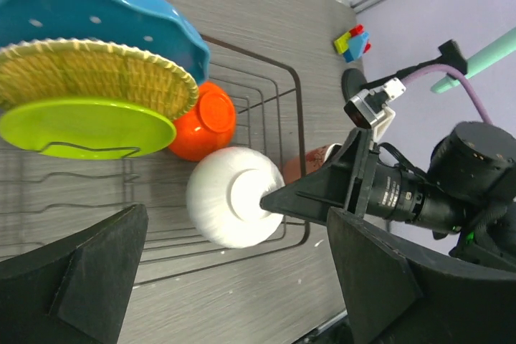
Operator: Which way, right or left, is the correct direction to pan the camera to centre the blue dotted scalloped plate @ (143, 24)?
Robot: left
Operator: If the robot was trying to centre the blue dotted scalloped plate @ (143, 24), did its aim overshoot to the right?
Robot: yes
